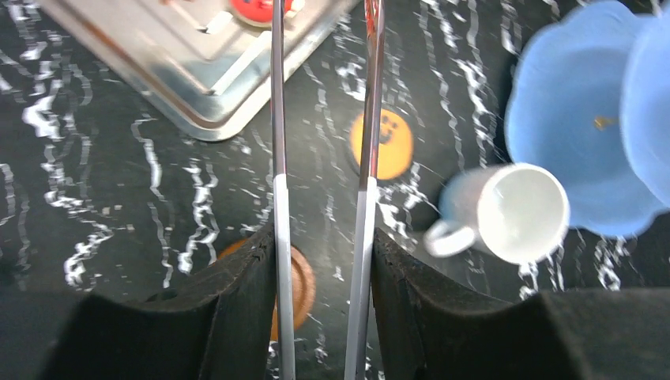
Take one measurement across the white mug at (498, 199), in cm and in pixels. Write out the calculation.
Physical span ≈ 7.9 cm
Edge pixels: (494, 254), (502, 165)
Span in the image = √((502 − 494)² + (254 − 165)²) = 89 px
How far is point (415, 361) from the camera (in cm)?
6.8
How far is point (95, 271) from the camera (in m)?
0.338
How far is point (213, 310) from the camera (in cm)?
6.3
